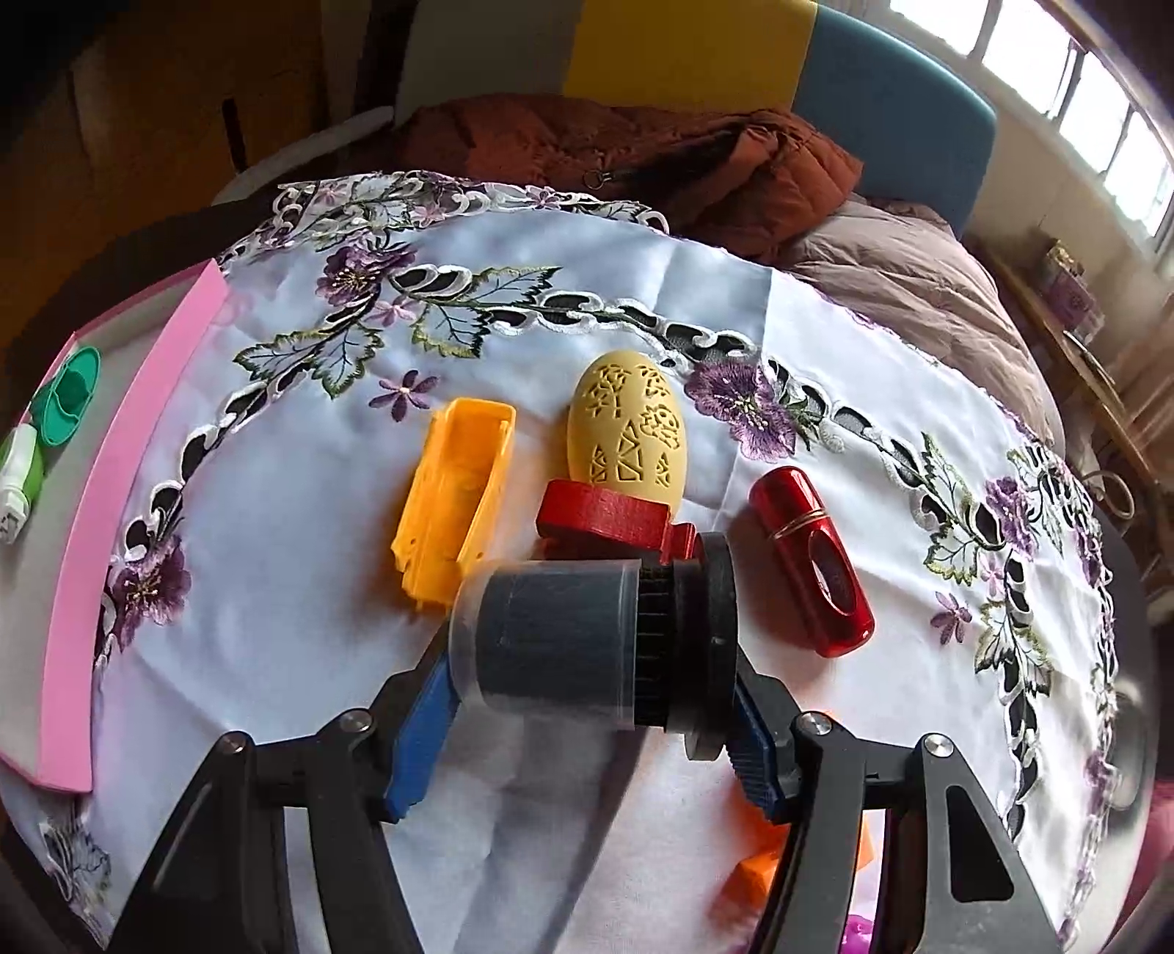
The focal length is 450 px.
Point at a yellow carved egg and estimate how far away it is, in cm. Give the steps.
Pixel: (628, 434)
Opposite edges: (570, 402), (686, 451)
Size in pixels = √((686 - 570)² + (451 - 402)²) = 126 px
Real size ≈ 4.5 cm
Depth = focal length × real size / size in pixels = 450 × 4.5 / 126 = 16.1 cm
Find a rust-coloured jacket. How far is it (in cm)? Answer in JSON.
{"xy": [661, 162], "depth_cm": 39.7}
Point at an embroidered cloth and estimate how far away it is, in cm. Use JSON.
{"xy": [294, 588], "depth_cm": 12.9}
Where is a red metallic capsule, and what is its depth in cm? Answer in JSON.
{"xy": [811, 558], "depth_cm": 14.1}
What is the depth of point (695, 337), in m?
0.210
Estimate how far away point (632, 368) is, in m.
0.161
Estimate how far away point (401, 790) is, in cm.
6.4
